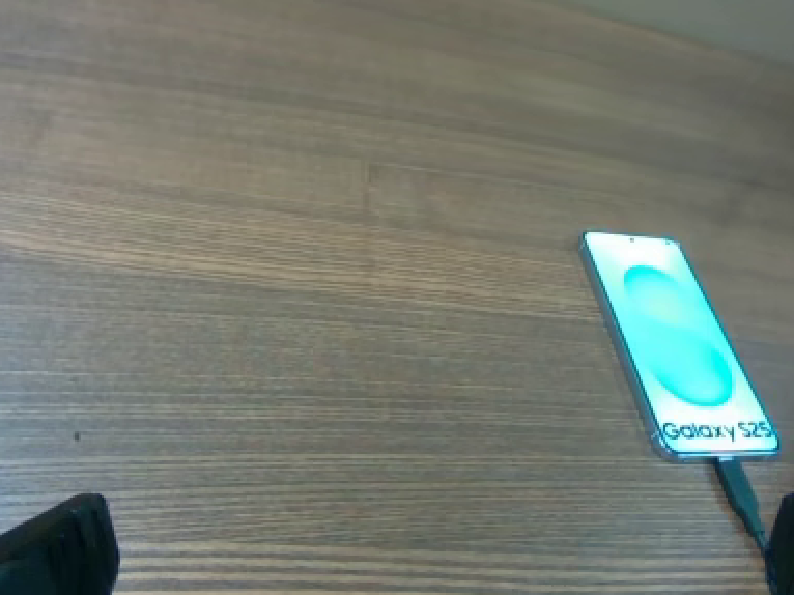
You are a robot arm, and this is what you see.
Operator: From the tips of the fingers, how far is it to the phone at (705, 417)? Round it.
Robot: Approx. 27 centimetres.
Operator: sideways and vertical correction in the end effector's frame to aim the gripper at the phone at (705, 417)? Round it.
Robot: 13 centimetres to the right, 13 centimetres down.
